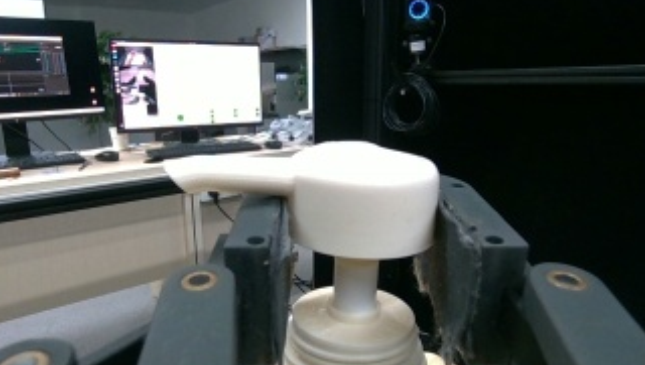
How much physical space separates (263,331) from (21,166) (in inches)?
67.07

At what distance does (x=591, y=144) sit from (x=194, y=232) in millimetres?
1299

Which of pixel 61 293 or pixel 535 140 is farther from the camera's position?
pixel 61 293

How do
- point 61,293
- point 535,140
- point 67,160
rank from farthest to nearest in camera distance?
point 67,160 > point 61,293 > point 535,140

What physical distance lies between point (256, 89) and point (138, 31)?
17.502 ft

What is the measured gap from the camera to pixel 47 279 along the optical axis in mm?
1374

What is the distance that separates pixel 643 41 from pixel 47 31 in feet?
5.926

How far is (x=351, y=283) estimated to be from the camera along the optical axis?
0.314 feet

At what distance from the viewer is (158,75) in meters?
1.722

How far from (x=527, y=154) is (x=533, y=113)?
100mm

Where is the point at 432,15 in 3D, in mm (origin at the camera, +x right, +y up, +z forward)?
(293, 446, 1161)

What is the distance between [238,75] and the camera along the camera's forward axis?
1.864 metres

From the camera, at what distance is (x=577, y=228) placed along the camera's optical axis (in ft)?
3.344

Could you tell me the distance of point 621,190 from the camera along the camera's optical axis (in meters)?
0.942

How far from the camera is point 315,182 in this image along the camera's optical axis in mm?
88

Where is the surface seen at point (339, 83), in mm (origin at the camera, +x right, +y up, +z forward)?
(52, 301, 1331)

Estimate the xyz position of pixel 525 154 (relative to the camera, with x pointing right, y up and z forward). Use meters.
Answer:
(0.501, 0.070, 1.082)

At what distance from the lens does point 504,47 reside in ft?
3.517

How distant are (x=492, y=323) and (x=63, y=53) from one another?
1901 millimetres

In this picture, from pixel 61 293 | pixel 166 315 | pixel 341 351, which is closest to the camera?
pixel 166 315

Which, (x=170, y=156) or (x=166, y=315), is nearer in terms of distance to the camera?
(x=166, y=315)

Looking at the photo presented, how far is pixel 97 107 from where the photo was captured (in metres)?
1.719
